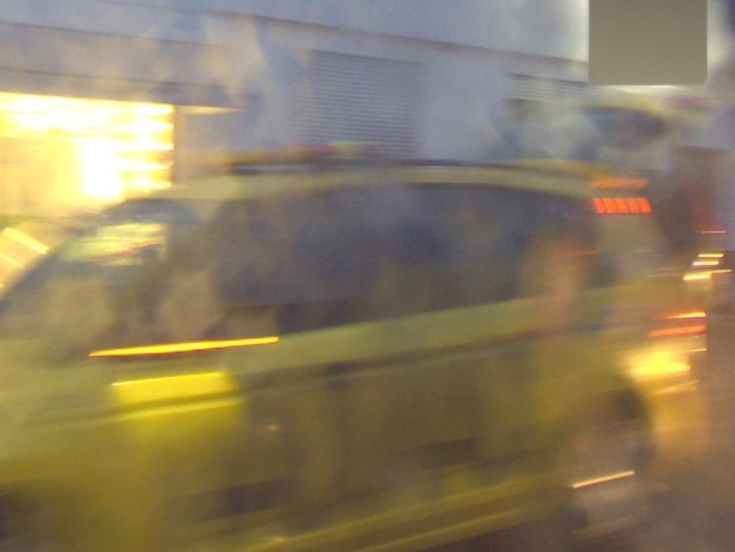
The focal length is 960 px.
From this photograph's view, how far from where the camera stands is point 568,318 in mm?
4214

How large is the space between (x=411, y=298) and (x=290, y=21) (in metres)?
8.13

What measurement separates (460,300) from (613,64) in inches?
475

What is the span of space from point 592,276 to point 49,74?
18.6 ft

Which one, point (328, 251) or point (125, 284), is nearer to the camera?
point (125, 284)

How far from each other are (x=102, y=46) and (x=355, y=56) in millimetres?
4040

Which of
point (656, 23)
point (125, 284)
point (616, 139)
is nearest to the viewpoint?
point (125, 284)

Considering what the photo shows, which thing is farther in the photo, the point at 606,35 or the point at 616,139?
the point at 606,35

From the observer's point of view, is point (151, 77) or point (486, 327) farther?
point (151, 77)

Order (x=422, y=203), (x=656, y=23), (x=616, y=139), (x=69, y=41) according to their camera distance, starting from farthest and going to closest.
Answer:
(x=656, y=23), (x=69, y=41), (x=616, y=139), (x=422, y=203)

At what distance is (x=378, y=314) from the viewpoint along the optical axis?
141 inches

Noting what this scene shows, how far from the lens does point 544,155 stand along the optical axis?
4.51 meters

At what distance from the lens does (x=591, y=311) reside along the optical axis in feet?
14.2

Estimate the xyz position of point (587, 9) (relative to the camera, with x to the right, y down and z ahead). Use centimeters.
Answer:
(324, -382, 1448)

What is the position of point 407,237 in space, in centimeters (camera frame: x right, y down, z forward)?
(15, -15, 385)

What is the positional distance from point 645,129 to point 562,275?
1.08 metres

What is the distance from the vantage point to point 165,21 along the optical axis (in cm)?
924

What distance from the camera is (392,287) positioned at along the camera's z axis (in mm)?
3751

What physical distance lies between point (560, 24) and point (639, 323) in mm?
10303

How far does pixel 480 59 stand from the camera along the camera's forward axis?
521 inches

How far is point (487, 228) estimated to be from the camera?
4089mm

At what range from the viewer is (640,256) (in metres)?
4.69

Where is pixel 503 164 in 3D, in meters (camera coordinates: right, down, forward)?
(0.58, -0.47, 4.22)
